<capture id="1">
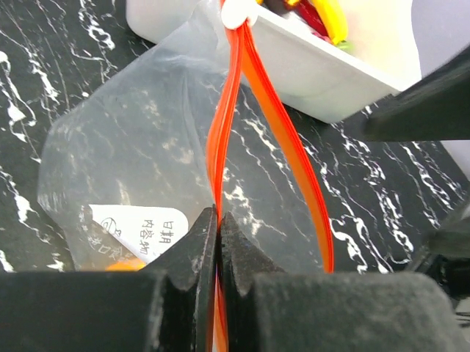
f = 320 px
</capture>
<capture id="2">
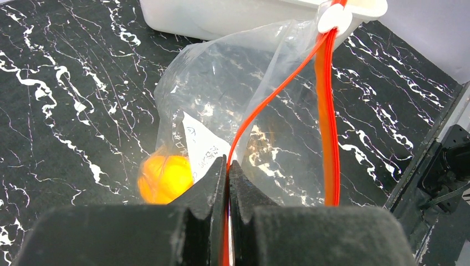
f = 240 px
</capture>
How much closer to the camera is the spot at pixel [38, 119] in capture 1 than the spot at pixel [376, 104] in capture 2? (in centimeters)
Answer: 14.0
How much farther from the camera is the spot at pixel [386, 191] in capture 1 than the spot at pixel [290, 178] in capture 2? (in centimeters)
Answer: 15.9
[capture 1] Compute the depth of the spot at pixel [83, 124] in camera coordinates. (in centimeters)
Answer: 36.9
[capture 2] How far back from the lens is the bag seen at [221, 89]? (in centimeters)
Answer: 40.8
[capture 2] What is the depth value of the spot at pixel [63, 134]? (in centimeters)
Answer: 34.2
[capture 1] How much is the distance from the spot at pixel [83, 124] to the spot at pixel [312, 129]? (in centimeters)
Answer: 34.8
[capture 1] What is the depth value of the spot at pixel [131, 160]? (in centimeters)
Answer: 38.1
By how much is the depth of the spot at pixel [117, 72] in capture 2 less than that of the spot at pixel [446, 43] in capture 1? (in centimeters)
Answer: 23.9
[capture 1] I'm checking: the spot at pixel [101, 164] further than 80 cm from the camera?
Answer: no
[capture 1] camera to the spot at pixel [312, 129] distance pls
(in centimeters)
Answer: 53.2
